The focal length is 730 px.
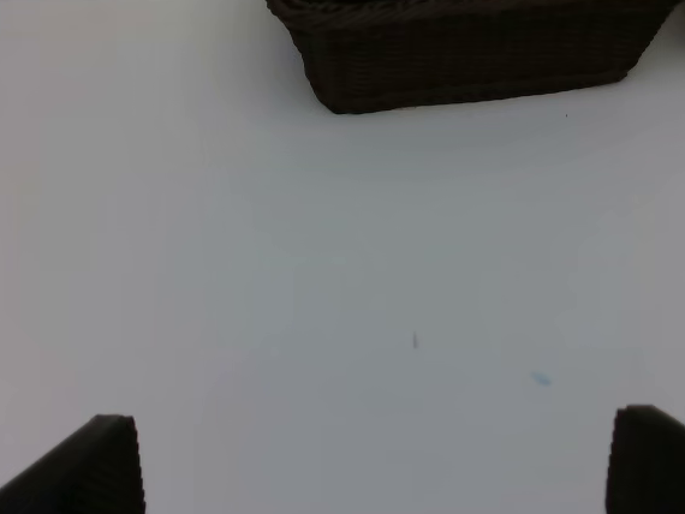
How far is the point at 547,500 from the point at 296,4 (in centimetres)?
31.9

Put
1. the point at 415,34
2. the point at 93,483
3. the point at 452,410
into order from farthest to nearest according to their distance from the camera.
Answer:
the point at 415,34
the point at 452,410
the point at 93,483

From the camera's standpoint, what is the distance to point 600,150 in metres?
0.508

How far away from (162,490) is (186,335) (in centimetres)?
9.0

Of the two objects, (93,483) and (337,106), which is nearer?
(93,483)

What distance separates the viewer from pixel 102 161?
51.1cm

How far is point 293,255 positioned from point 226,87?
0.555ft

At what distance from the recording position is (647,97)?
54.0 cm

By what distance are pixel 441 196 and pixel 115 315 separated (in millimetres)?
220

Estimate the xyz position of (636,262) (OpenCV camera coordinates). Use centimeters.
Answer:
(18.2, 0.3, 45.2)

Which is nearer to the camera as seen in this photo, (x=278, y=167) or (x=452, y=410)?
(x=452, y=410)

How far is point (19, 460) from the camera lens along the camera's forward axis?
0.384m

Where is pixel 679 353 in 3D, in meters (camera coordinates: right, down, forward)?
(0.191, 0.055, 0.413)

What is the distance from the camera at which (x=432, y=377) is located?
407 millimetres

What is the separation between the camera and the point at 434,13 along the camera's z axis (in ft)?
1.485

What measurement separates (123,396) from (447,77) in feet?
0.989

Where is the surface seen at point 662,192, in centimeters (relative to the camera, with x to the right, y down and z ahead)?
(21.3, -4.3, 48.5)

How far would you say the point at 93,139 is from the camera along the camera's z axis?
0.524m

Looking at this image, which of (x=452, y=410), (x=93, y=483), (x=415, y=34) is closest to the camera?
(x=93, y=483)

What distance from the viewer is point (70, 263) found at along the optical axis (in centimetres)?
45.9

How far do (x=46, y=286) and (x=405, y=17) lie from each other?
10.81 inches

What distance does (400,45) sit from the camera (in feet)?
1.574

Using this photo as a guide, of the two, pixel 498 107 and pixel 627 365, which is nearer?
pixel 627 365
